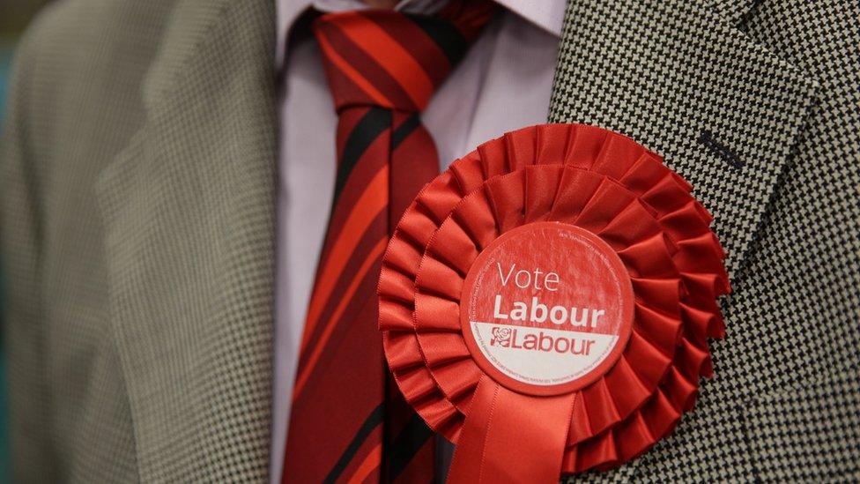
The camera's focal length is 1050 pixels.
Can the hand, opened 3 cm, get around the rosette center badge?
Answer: no
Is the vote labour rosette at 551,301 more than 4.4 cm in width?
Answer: yes
